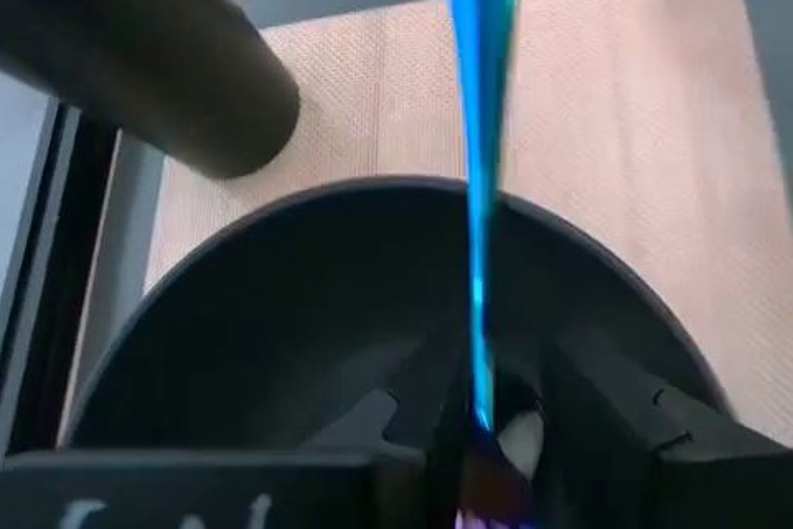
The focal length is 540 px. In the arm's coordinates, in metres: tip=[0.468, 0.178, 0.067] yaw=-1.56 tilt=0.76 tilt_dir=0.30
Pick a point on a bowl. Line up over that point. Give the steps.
Bowl: at (289, 323)
Going straight down, the gripper lands at: (545, 388)
Gap right in the image ≈ -0.063 m
Gap up in the image ≈ 0.014 m
Image right, in the arm's axes = (cos(yaw), sin(yaw)) = (cos(-1.56), sin(-1.56)) = (0.011, -1.000)
Image up, in the arm's axes = (-sin(yaw), cos(yaw)) = (1.000, 0.011)
Move = gap right · image right + gap up · image up = -0.063 · (0.011, -1.000) + 0.014 · (1.000, 0.011) = (0.013, 0.063) m
Target = tip + move = (0.468, 0.178) + (0.013, 0.063) = (0.481, 0.241) m
Distance to move = √(0.013² + 0.063²) = 0.064 m
Lined up before the move (within 0.02 m)? 0.064 ≥ 0.02, so no
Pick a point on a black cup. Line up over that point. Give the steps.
Black cup: at (142, 51)
Going straight down, the gripper lands at: (545, 388)
Gap right in the image ≈ -0.101 m
Gap up in the image ≈ 0.088 m
Image right, in the arm's axes = (cos(yaw), sin(yaw)) = (cos(-1.56), sin(-1.56)) = (0.011, -1.000)
Image up, in the arm's axes = (-sin(yaw), cos(yaw)) = (1.000, 0.011)
Move = gap right · image right + gap up · image up = -0.101 · (0.011, -1.000) + 0.088 · (1.000, 0.011) = (0.087, 0.102) m
Target = tip + move = (0.468, 0.178) + (0.087, 0.102) = (0.555, 0.280) m
Distance to move = √(0.087² + 0.102²) = 0.134 m
Lined up before the move (within 0.02 m)? 0.134 ≥ 0.02, so no
